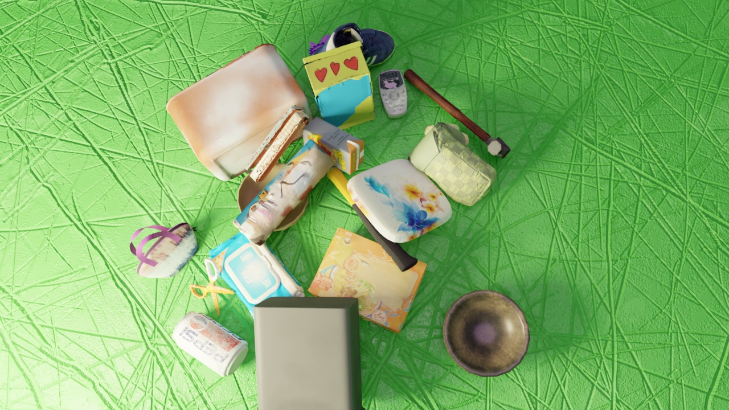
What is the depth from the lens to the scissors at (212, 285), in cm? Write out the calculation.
Opposite edges: (189, 287), (220, 312)
Real size parallel to the image plane ≈ 8.1 cm
Apparent size = √((220 − 189)² + (312 − 287)²) = 40 px
Focal length ≈ 520 px
Distance = focal length × real size / apparent size = 520 × 8.1 / 40 = 105.3 cm
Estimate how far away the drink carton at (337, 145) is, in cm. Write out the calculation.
Opposite edges: (303, 129), (362, 161)
Real size parallel to the image plane ≈ 14.0 cm
Apparent size = √((362 − 303)² + (161 − 129)²) = 67 px
Distance = focal length × real size / apparent size = 520 × 14.0 / 67 = 108.7 cm
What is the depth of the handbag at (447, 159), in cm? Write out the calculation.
Opposite edges: (424, 129), (490, 187)
Real size parallel to the image plane ≈ 18.3 cm
Apparent size = √((490 − 424)² + (187 − 129)²) = 88 px
Distance = focal length × real size / apparent size = 520 × 18.3 / 88 = 108.1 cm
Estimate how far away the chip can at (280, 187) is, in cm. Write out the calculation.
Opposite edges: (325, 149), (245, 235)
Real size parallel to the image plane ≈ 23.5 cm
Apparent size = √((325 − 245)² + (235 − 149)²) = 117 px
Distance = focal length × real size / apparent size = 520 × 23.5 / 117 = 104.4 cm
